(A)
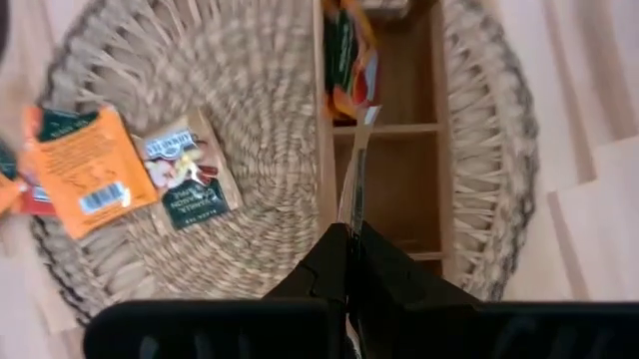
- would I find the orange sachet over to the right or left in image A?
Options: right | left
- left
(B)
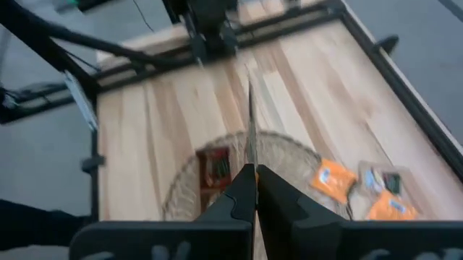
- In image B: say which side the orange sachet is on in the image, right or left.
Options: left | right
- right
